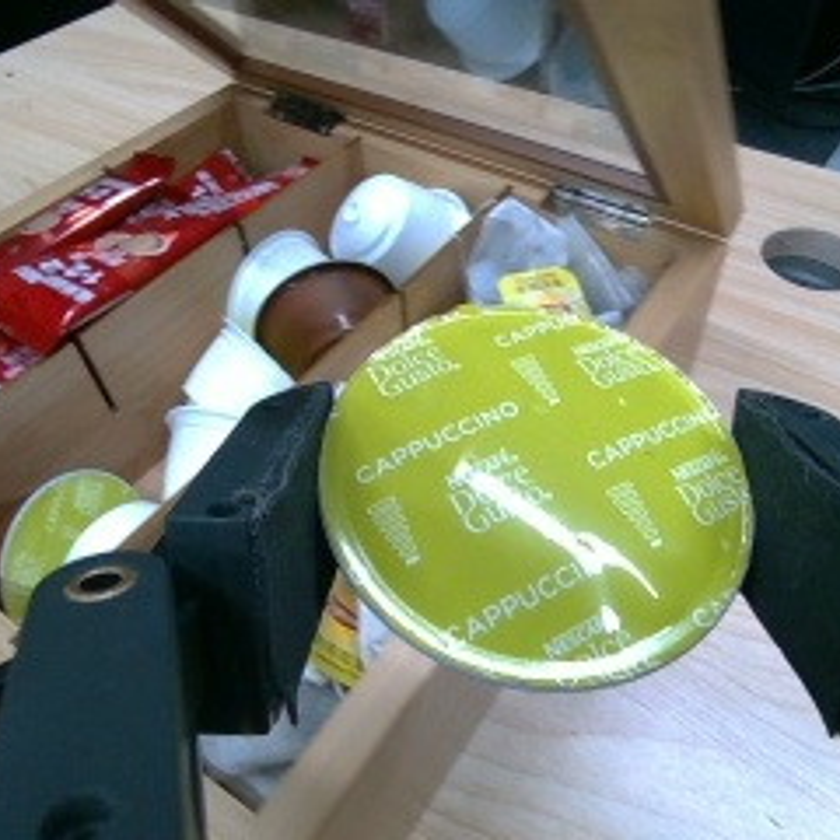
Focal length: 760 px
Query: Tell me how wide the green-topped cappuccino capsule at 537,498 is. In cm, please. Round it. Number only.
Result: 5
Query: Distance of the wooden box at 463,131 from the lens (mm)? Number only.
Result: 273
